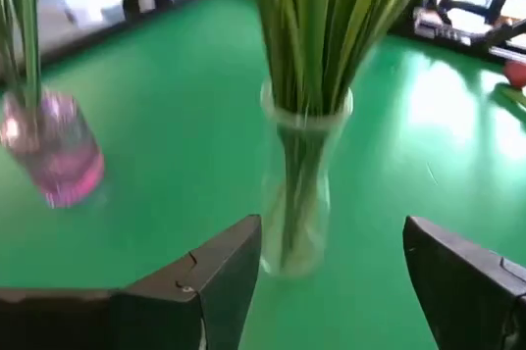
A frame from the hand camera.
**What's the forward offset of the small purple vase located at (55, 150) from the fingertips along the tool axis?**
13.9 centimeters

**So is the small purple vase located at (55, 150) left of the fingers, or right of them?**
Left

